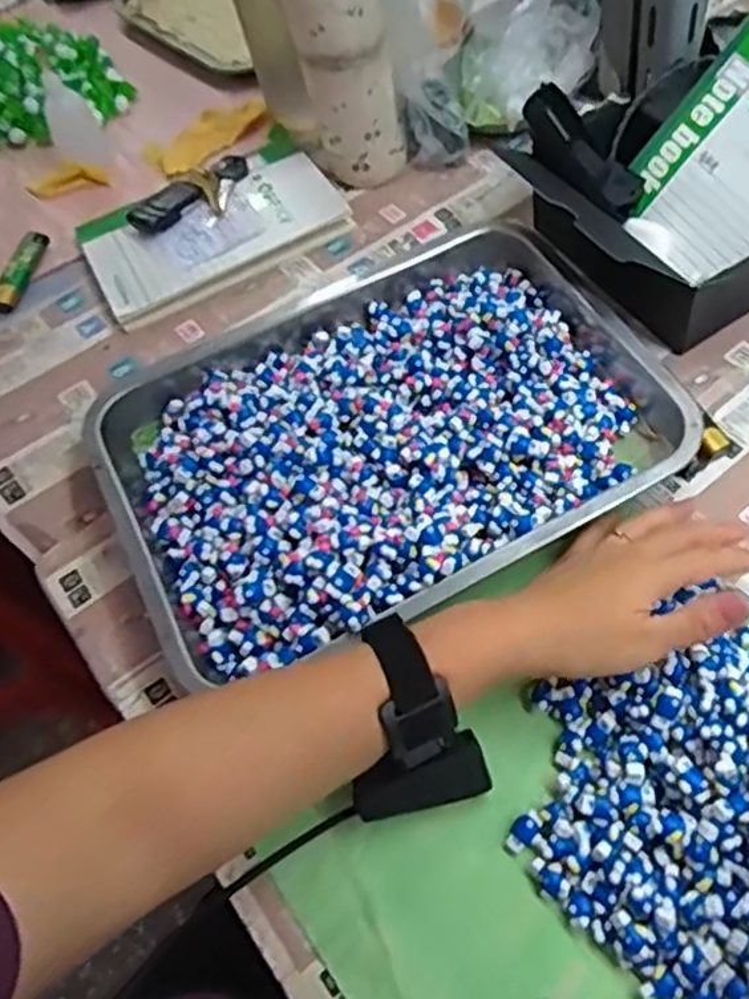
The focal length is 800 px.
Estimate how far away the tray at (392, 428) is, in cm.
52.4
